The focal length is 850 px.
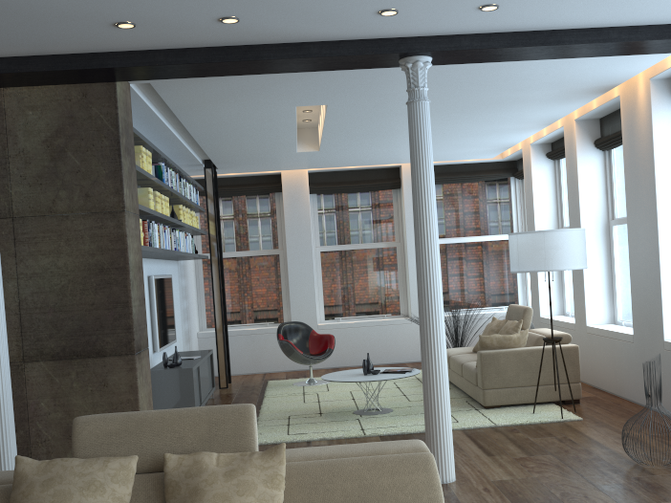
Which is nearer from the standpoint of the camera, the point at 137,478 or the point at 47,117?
the point at 137,478

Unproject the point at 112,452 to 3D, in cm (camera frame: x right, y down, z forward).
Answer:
(-95, 86, 359)

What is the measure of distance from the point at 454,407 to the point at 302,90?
3.55 m

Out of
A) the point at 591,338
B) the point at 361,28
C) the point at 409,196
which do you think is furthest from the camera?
the point at 409,196

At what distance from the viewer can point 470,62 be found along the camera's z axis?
6024mm

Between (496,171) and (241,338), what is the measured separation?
4.69 m

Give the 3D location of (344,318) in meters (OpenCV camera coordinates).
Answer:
(0.14, 1.05, 13.12)

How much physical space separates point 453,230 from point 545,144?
2.35 meters

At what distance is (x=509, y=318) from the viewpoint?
9.89m

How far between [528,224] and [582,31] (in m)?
6.21

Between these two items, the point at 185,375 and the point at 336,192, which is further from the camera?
the point at 336,192

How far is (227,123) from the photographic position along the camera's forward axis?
8428mm

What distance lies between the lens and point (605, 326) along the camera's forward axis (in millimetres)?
9265

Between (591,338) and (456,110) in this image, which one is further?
(591,338)

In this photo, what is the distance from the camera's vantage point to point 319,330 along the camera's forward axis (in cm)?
1277

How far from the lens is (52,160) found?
19.5 feet

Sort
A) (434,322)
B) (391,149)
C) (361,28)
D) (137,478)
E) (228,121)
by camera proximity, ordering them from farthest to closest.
(391,149) → (228,121) → (434,322) → (361,28) → (137,478)

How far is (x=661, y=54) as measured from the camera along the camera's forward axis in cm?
658

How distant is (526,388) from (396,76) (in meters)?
3.46

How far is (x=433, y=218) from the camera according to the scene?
5.76m

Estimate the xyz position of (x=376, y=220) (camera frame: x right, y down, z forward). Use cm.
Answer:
(63, -48, 1322)

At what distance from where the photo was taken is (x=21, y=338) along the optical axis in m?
5.91

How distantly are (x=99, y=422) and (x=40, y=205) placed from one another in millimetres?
2735
